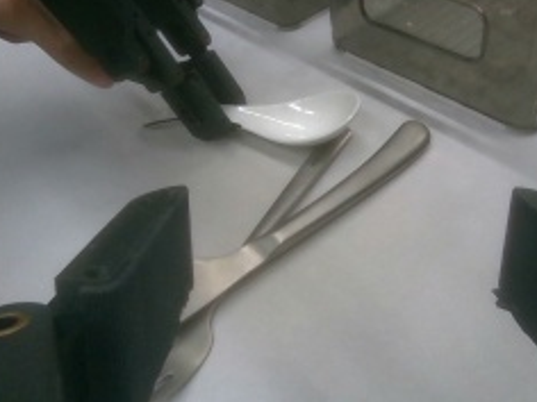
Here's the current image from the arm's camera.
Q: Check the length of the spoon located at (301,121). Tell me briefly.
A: Probably 62mm.
